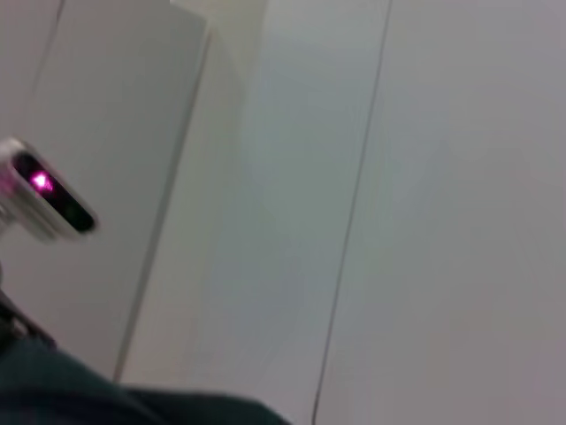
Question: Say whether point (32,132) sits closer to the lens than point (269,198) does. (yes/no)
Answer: no

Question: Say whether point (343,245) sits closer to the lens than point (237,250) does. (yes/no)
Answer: yes

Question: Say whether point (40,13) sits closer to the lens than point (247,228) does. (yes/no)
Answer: no

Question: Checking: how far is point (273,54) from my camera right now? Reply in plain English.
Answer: Measured from the camera, point (273,54) is 912 millimetres away.

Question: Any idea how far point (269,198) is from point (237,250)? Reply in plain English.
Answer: The actual distance between point (269,198) and point (237,250) is close to 103 millimetres.

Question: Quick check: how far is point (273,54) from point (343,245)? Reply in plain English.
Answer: Going straight from point (273,54) to point (343,245) covers 417 millimetres.

